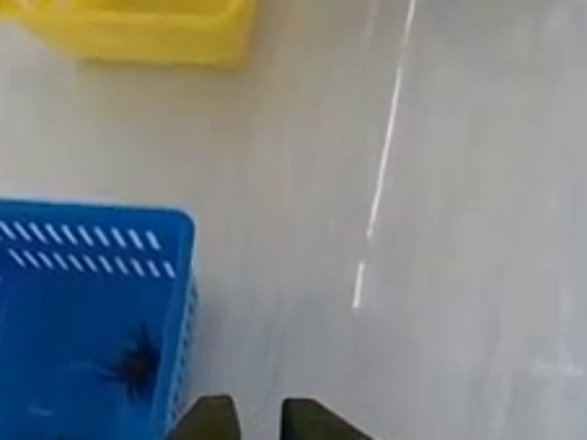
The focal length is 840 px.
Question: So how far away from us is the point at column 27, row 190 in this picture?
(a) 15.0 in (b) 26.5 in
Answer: (a) 15.0 in

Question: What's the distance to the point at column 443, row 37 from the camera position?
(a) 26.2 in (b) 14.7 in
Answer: (b) 14.7 in

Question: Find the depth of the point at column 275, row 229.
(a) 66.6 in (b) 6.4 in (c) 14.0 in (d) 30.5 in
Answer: (c) 14.0 in

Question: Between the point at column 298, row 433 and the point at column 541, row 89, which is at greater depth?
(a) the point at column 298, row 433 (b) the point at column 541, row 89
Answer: (b) the point at column 541, row 89

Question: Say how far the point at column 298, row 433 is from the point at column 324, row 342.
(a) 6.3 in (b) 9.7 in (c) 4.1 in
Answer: (b) 9.7 in

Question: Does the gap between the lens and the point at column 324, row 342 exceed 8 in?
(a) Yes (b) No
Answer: (a) Yes

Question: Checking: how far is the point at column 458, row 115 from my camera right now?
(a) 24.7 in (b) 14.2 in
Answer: (b) 14.2 in

